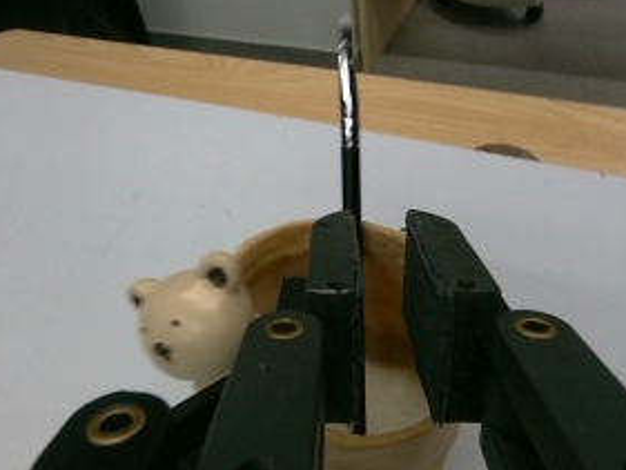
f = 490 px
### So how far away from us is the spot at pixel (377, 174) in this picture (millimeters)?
276 mm

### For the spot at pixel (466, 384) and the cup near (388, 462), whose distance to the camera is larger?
the cup near (388, 462)

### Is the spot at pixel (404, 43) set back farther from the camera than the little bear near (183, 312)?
yes

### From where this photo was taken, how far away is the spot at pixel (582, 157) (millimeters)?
293 mm

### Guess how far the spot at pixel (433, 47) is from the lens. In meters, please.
1.554 m

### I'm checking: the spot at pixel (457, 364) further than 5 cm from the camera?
yes

